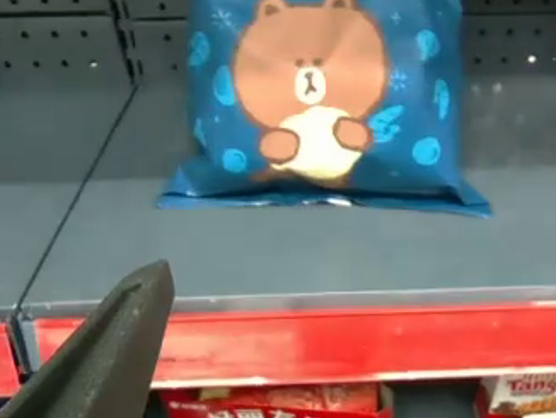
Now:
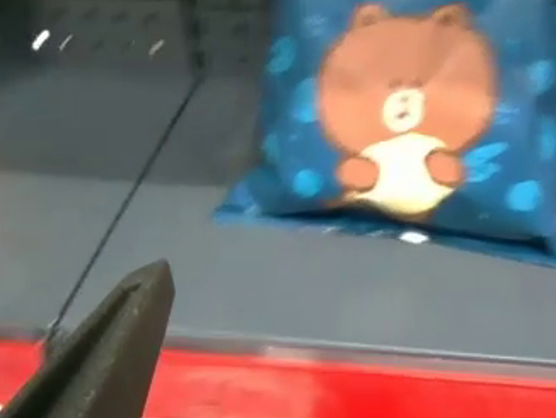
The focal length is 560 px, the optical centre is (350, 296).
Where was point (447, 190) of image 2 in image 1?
[358, 153]
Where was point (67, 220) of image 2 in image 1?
[19, 220]
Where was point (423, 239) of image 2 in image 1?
[348, 203]
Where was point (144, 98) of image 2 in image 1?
[83, 109]
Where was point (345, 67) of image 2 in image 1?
[254, 52]
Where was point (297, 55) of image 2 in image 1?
[212, 46]
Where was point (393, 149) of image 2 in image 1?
[305, 120]
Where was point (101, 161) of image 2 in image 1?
[47, 167]
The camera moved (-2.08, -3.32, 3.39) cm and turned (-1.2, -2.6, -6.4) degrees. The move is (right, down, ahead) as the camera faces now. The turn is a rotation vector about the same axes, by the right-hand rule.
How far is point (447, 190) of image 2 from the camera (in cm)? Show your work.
Same point in image 1: (358, 153)
Lens distortion: small
Without the rotation = (358, 153) rotated by (1.2, 2.6, 6.4) degrees = (400, 143)
Disparity in x = 400 − 447 = -47 px
Pixels from centre = 400 − 350 = 50 px
Depth = (focal length × move right − pixels from centre × move ahead) ÷ disparity = (560 × (-2.08) − 50 × 3.39) ÷ (-47) = (-1164.8 − 169.5) ÷ (-47) = -1334.3 ÷ (-47) = 28.4 cm
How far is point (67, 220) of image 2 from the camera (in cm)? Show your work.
Same point in image 1: (19, 220)
Lens distortion: small
Without the rotation = (19, 220) rotated by (1.2, 2.6, 6.4) degrees = (62, 176)
Disparity in y = 176 − 220 = -44 px
Pixels from centre = 176 − 296 = -120 px
Depth = (focal length × move down − pixels from centre × move ahead) ÷ disparity = (560 × (-3.32) − (-120) × 3.39) ÷ (-44) = (-1859.2 − (-406.8)) ÷ (-44) = -1452.4 ÷ (-44) = 33.0 cm
